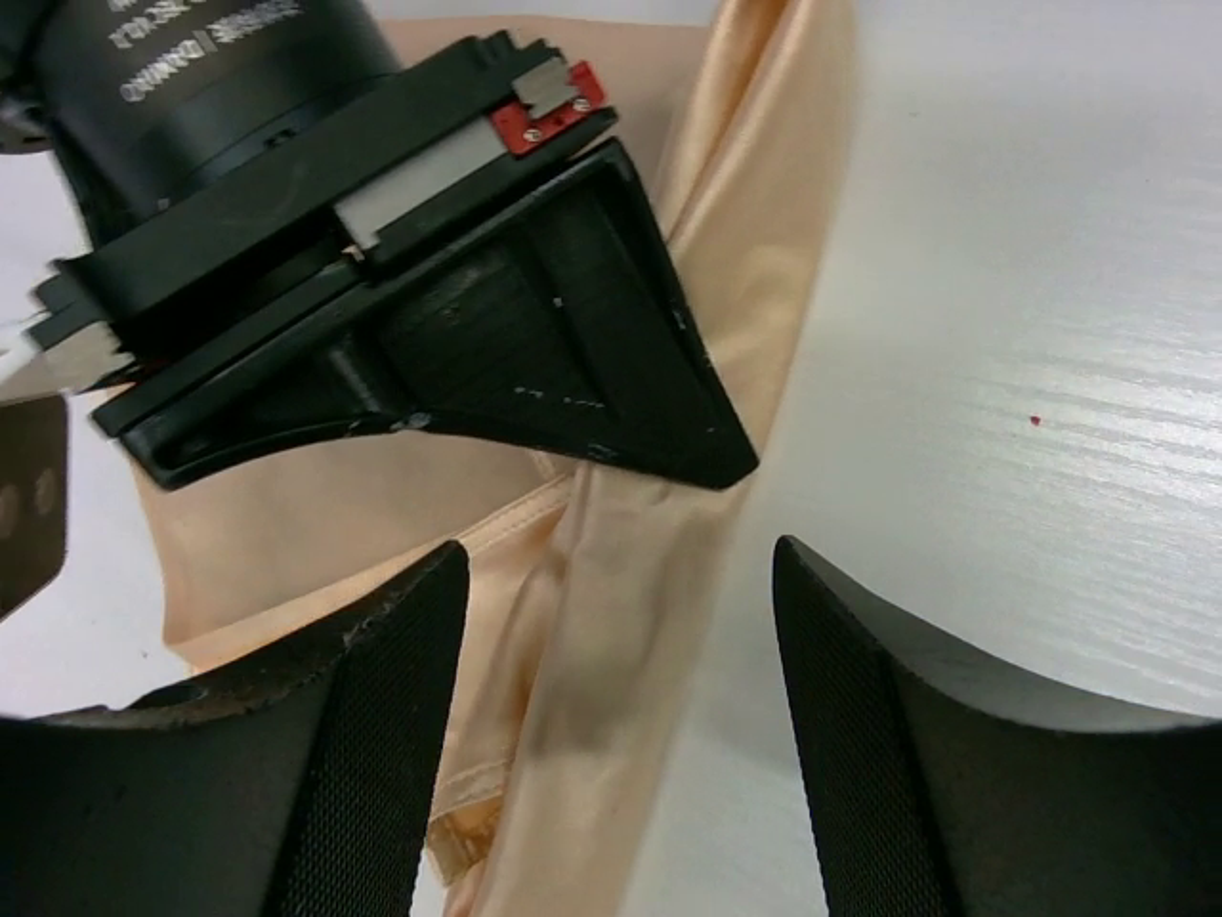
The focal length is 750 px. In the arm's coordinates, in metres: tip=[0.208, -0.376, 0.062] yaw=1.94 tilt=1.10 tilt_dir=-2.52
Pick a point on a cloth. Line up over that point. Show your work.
Cloth: pixel (596, 562)
Spot straight below the gripper: (679, 559)
Gap right in the picture ≈ -0.014 m
Gap up in the picture ≈ -0.001 m
Picture right, in the arm's axes = (cos(yaw), sin(yaw)) = (cos(1.94), sin(1.94)) = (-0.361, 0.933)
Picture up, in the arm's axes = (-sin(yaw), cos(yaw)) = (-0.933, -0.361)
Move = gap right × picture right + gap up × picture up = -0.014 × (-0.361, 0.933) + (-0.001) × (-0.933, -0.361) = (0.006, -0.013) m
Goal = tip + move = (0.208, -0.376) + (0.006, -0.013) = (0.214, -0.389) m
Length of the move = √(0.006² + (-0.013)²) = 0.014 m
Lined up before moving (within 0.02 m)? 0.014 < 0.02, so yes
